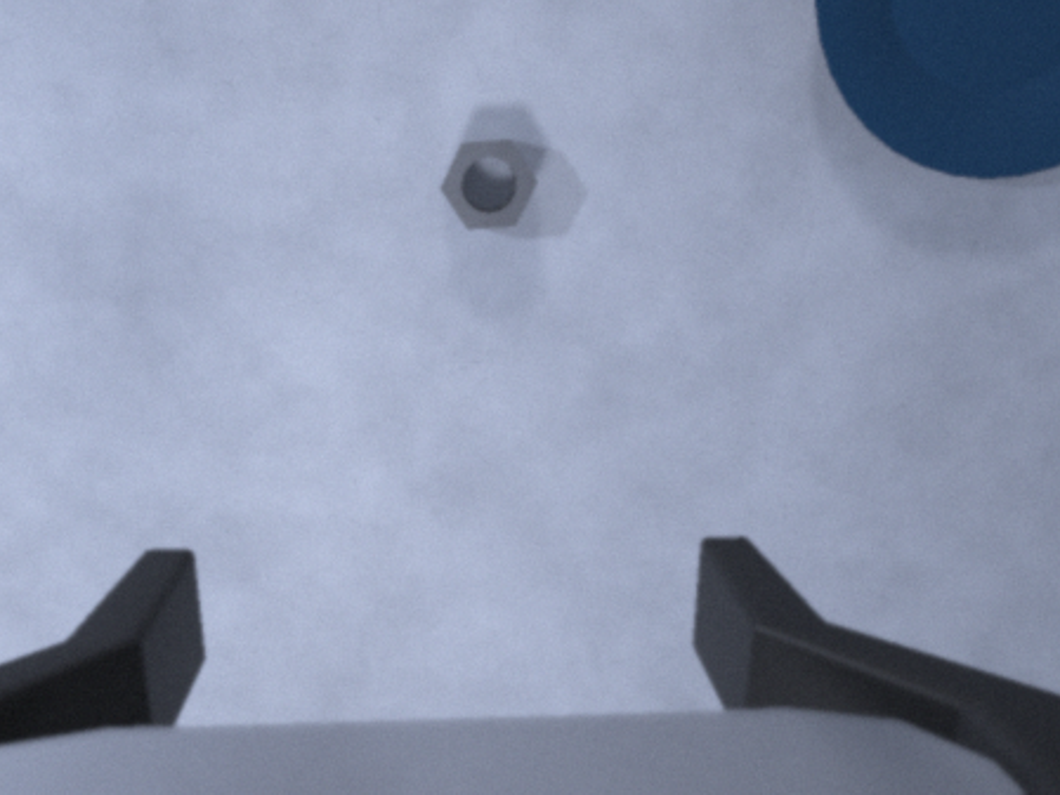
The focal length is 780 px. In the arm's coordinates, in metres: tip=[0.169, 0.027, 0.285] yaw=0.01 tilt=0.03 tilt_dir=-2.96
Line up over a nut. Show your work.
Nut: pixel (511, 206)
Where the gripper would land: (462, 270)
Gap right in the picture ~ 0.022 m
Gap up in the picture ~ 0.033 m
Picture right, in the arm's axes = (cos(yaw), sin(yaw)) = (cos(0.01), sin(0.01)) = (1.000, 0.010)
Picture up, in the arm's axes = (-sin(yaw), cos(yaw)) = (-0.010, 1.000)
Move = gap right * picture right + gap up * picture up = 0.022 * (1.000, 0.010) + 0.033 * (-0.010, 1.000) = (0.022, 0.033) m
New position = tip + move = (0.169, 0.027) + (0.022, 0.033) = (0.191, 0.060) m
Length of the move = sqrt(0.022**2 + 0.033**2) = 0.040 m
Lined up already (within 0.02 m)? 0.040 >= 0.02, so no
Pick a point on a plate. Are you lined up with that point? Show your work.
Plate: pixel (954, 24)
Where the gripper would land: (462, 270)
Gap right in the picture ~ 0.222 m
Gap up in the picture ~ 0.111 m
Picture right, in the arm's axes = (cos(yaw), sin(yaw)) = (cos(0.01), sin(0.01)) = (1.000, 0.010)
Picture up, in the arm's axes = (-sin(yaw), cos(yaw)) = (-0.010, 1.000)
Move = gap right * picture right + gap up * picture up = 0.222 * (1.000, 0.010) + 0.111 * (-0.010, 1.000) = (0.221, 0.113) m
New position = tip + move = (0.169, 0.027) + (0.221, 0.113) = (0.390, 0.140) m
Length of the move = sqrt(0.221**2 + 0.113**2) = 0.248 m
Lined up (within 0.02 m)? 0.248 >= 0.02, so no
